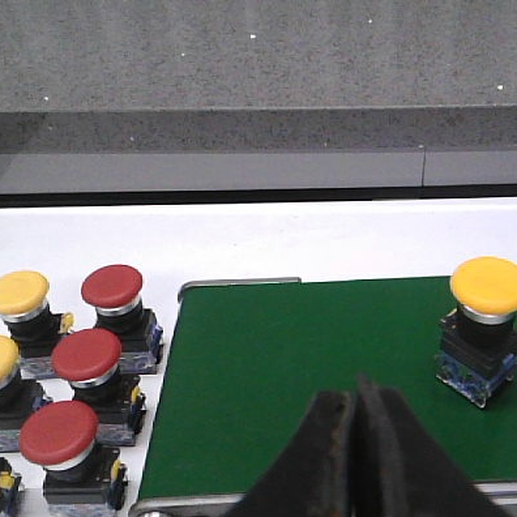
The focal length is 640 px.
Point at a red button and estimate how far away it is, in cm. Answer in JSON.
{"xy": [59, 431], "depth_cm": 33.0}
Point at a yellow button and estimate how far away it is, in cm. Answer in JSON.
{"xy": [491, 286], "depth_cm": 30.3}
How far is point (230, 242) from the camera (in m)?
0.557
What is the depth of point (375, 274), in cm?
52.4
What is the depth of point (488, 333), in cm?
31.1
